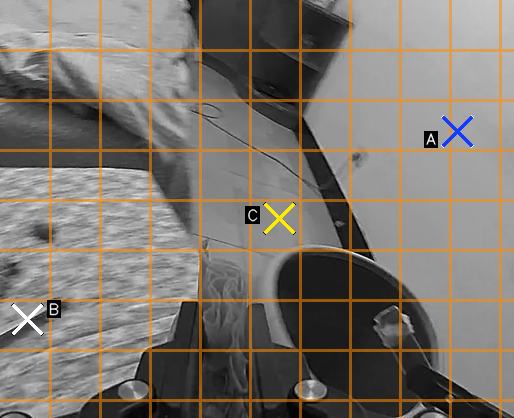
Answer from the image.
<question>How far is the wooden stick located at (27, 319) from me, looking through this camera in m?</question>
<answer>roughly 0.25 meters</answer>
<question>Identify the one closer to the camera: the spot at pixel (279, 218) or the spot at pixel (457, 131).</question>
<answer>the spot at pixel (457, 131)</answer>
